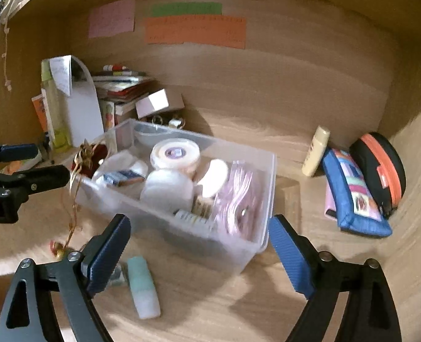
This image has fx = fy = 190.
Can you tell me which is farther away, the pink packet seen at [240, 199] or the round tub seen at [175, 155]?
The round tub.

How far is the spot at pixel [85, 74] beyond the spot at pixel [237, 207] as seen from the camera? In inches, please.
~2.2in.

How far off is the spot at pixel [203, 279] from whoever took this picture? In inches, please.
~7.2in.

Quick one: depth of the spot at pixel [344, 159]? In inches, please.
~11.1in.

